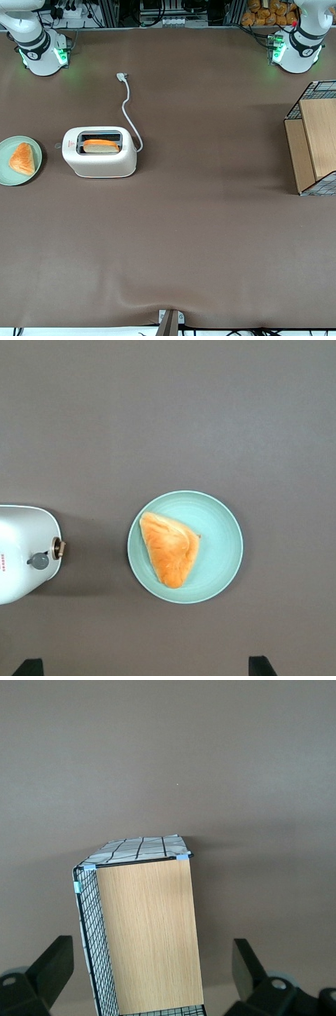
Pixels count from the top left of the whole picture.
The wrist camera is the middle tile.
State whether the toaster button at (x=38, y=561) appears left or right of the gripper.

left

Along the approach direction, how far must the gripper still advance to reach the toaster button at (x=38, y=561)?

~0.333 m

